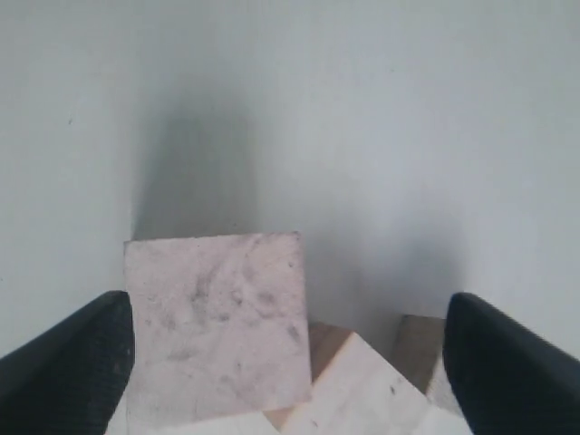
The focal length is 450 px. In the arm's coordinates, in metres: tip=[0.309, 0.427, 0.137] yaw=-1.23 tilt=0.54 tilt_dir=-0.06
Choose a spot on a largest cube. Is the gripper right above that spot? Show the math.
Largest cube: pixel (216, 322)
Spot straight below the gripper: (244, 298)
Error right in the picture ≈ -0.012 m
Error up in the picture ≈ -0.010 m
Picture right, in the arm's axes = (cos(yaw), sin(yaw)) = (cos(-1.23), sin(-1.23)) = (0.334, -0.942)
Picture up, in the arm's axes = (-sin(yaw), cos(yaw)) = (0.942, 0.334)
Move = error right × picture right + error up × picture up = -0.012 × (0.334, -0.942) + (-0.010) × (0.942, 0.334) = (-0.013, 0.008) m
Goal = tip + move = (0.309, 0.427) + (-0.013, 0.008) = (0.296, 0.435) m
Length of the move = √((-0.013)² + 0.008²) = 0.015 m
Lined up (within 0.02 m)? 0.015 < 0.02, so yes
